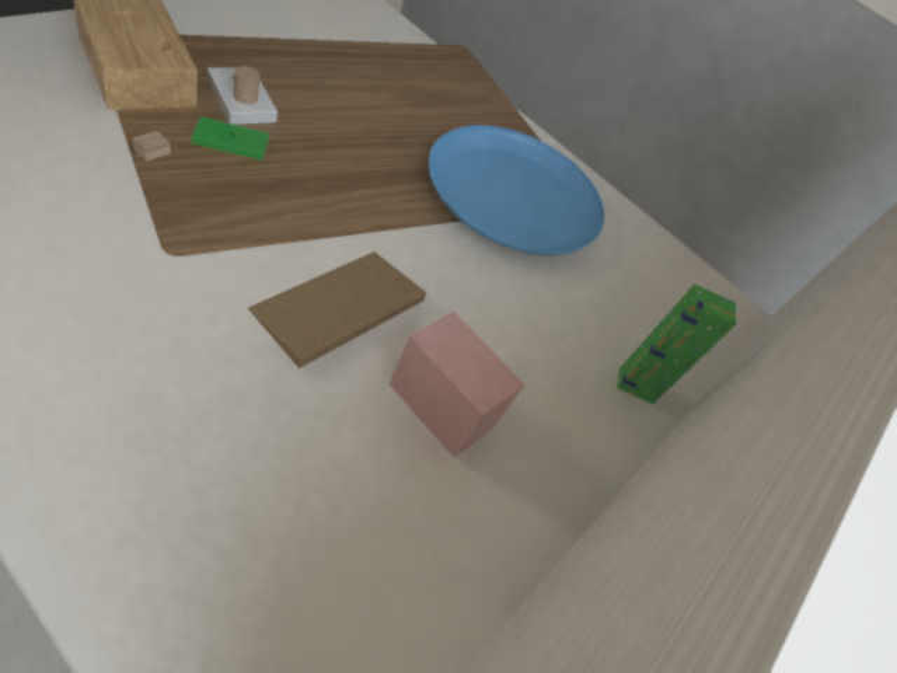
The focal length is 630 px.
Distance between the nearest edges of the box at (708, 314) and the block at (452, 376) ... 6.1 inches
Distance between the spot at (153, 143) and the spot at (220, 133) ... 3.1 inches
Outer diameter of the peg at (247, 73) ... 1.1 inches
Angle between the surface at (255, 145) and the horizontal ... 2°
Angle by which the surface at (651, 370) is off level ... 90°
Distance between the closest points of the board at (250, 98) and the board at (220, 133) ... 0.4 inches
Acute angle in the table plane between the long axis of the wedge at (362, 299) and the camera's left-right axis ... 44°
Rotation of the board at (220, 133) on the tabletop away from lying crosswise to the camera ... 0°
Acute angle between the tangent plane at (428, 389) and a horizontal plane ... 90°
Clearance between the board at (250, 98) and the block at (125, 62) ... 1.0 inches
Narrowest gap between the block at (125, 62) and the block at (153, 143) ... 2.2 inches
